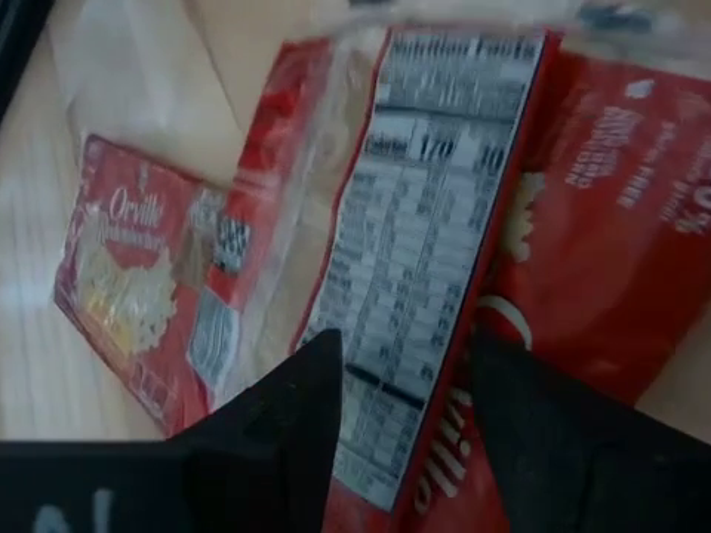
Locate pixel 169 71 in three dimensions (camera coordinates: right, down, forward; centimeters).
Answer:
(-9.7, -10.2, 25.4)

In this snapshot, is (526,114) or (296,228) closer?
(526,114)

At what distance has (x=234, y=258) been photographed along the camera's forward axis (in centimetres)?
15.0

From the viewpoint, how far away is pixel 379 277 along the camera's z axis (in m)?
0.104

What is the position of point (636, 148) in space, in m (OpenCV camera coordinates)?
(0.049, -0.020, 0.081)

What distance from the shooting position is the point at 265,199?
0.141 metres

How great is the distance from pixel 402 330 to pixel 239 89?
0.510 ft

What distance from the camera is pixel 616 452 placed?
56mm

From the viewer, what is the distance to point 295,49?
0.474ft

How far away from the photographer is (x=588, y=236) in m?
0.084

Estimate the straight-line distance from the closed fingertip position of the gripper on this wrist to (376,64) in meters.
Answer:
0.068

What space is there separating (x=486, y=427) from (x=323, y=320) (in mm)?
45

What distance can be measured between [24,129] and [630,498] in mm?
494

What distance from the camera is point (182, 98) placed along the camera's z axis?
242mm

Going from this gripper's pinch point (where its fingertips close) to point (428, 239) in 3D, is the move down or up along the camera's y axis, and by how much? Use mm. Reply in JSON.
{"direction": "up", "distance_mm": 26}

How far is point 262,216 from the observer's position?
14.1cm

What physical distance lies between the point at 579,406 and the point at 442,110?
2.42 inches

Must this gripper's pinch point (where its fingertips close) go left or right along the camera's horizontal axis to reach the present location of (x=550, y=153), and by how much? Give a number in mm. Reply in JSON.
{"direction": "right", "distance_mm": 23}

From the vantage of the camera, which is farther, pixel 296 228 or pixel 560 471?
pixel 296 228

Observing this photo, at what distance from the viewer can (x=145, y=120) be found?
0.266 m

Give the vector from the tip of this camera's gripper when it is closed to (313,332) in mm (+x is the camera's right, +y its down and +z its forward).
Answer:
(-24, -4, 9)

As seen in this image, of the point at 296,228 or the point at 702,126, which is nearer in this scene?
the point at 702,126

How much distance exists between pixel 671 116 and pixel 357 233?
2.51 inches

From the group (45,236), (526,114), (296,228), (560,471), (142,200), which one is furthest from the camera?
(45,236)

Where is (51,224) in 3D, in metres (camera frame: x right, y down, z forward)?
(-0.215, -0.030, 0.344)

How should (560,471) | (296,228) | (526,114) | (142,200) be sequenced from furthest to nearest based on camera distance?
(142,200)
(296,228)
(526,114)
(560,471)
